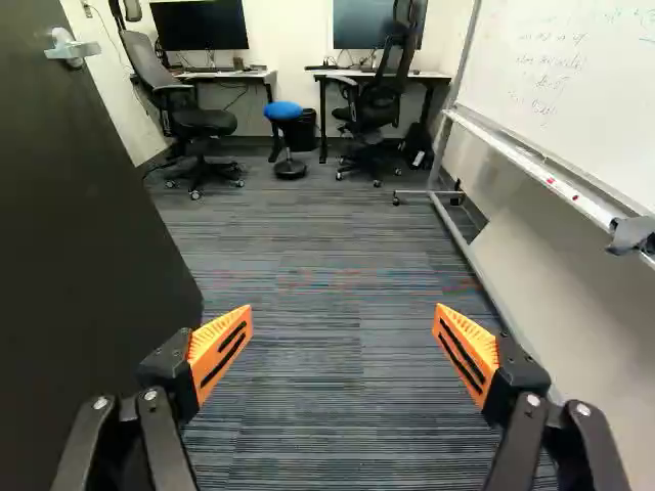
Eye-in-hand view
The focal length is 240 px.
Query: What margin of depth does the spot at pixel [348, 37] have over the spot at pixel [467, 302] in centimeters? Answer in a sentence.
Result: It's 98.9 cm deeper.
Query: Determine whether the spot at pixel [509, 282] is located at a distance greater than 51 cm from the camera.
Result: yes
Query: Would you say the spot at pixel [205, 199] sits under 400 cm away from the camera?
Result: yes
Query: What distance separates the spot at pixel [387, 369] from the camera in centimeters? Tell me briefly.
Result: Around 99.3 cm.
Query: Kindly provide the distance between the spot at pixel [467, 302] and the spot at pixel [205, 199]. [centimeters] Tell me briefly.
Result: Just about 204.0 cm.
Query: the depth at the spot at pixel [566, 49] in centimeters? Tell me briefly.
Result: 76.0 cm from the camera.
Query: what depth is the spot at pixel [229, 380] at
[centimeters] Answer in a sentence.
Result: It's about 95.7 cm away.
